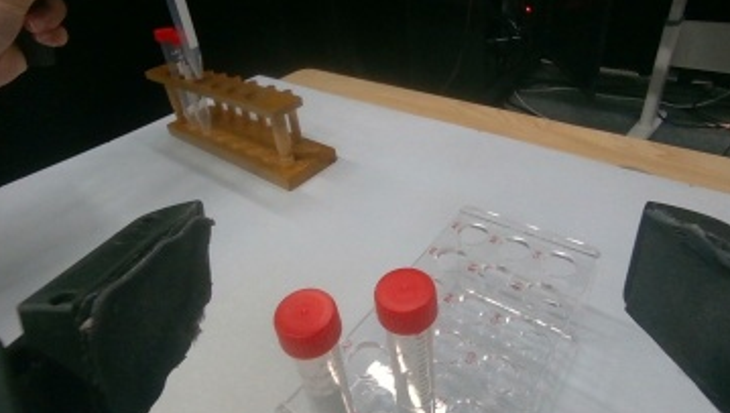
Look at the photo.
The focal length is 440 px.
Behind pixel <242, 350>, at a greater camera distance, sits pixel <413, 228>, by 7.5 centimetres.
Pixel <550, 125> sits 51.4 centimetres from the camera.
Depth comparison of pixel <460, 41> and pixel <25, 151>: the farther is pixel <460, 41>.
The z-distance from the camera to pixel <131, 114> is 104.5 centimetres.
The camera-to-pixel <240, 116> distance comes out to 55.1 centimetres.
